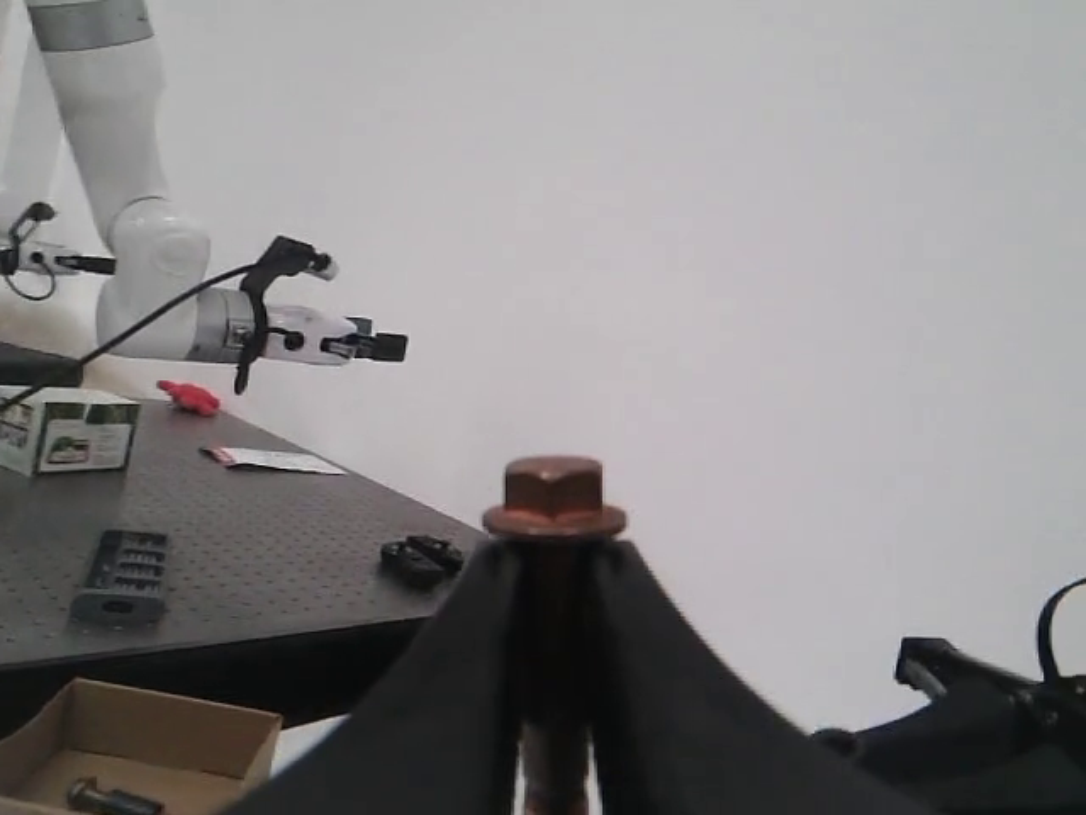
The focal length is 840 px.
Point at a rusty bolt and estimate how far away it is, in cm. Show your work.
Location: (552, 491)
Edge pixels: (554, 457), (554, 537)
Size in the image = 537 - 457 = 80 px
True size: about 1.1 cm
Distance from the camera = focal length * true size / size in the image = 840 * 1.1 / 80 = 11.6 cm
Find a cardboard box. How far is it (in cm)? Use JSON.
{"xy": [190, 754], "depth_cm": 57.1}
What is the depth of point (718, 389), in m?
0.927
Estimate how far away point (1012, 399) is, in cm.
74.1
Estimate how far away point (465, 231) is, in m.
1.198
